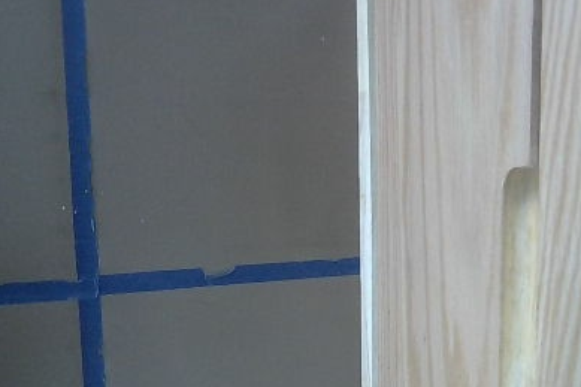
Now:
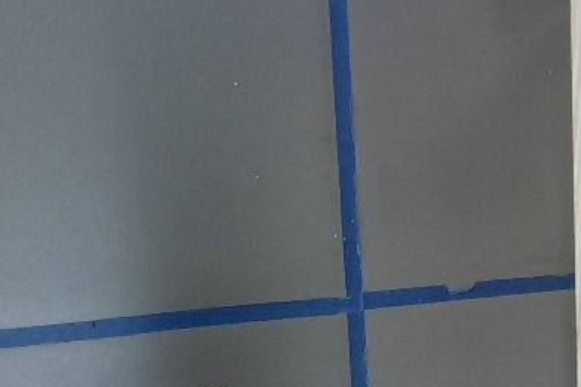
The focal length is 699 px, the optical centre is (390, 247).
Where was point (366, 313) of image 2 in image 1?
[103, 299]
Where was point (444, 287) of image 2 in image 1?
[199, 271]
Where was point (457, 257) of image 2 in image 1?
[215, 238]
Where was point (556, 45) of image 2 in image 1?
[330, 9]
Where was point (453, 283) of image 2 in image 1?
[210, 266]
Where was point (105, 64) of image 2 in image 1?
out of view
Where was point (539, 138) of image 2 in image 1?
[311, 109]
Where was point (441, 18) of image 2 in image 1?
out of view
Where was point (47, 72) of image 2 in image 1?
out of view
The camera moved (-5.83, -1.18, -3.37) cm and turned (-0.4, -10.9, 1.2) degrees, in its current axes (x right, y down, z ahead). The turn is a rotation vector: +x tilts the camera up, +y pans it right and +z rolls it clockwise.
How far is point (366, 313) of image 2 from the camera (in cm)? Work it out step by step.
Same point in image 1: (103, 299)
Lens distortion: small
With the camera's turn undone = (103, 299) rotated by (0.4, 10.9, -1.2) degrees = (250, 296)
Shift in x = 250 - 366 = -116 px
Pixels from centre = 250 - 390 = -140 px
Depth = (focal length * move right - pixels from centre * move ahead) / shift = (699 * (-5.83) - (-140) * (-3.37)) / (-116) = (-4075.17 - 471.8) / (-116) = -4546.97 / (-116) = 39.2 cm
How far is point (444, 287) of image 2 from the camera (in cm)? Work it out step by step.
Same point in image 1: (199, 271)
Lens distortion: small
With the camera's turn undone = (199, 271) rotated by (0.4, 10.9, -1.2) degrees = (337, 268)
Shift in x = 337 - 444 = -107 px
Pixels from centre = 337 - 390 = -53 px
Depth = (focal length * move right - pixels from centre * move ahead) / shift = (699 * (-5.83) - (-53) * (-3.37)) / (-107) = (-4075.17 - 178.61) / (-107) = -4253.78 / (-107) = 39.8 cm
